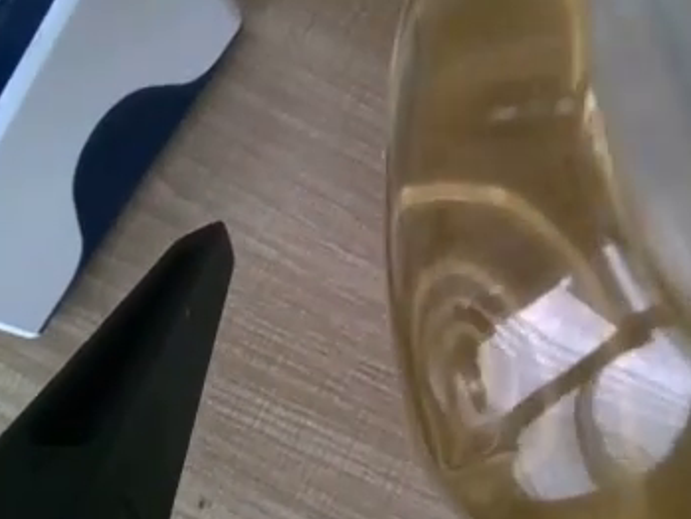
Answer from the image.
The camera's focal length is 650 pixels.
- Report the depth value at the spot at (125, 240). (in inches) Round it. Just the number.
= 8
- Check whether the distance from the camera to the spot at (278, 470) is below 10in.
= yes
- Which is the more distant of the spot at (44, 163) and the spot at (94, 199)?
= spot at (94, 199)
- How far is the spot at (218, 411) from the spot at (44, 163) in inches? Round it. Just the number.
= 3
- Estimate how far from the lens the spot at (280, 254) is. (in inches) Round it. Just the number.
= 8
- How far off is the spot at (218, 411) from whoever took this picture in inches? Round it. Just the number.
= 8
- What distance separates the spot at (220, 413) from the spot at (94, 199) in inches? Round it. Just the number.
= 3
